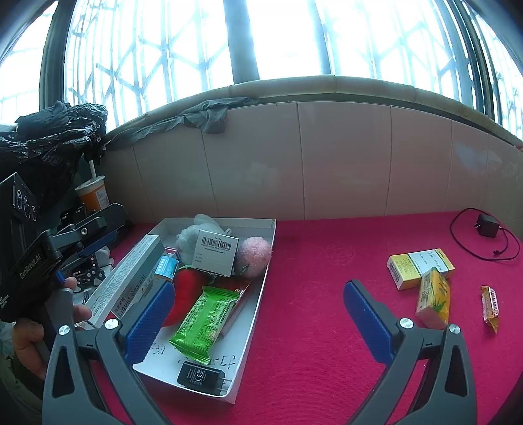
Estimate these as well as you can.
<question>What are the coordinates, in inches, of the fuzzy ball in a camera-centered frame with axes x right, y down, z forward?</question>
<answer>(-0.2, 1.7, 9.9)</answer>
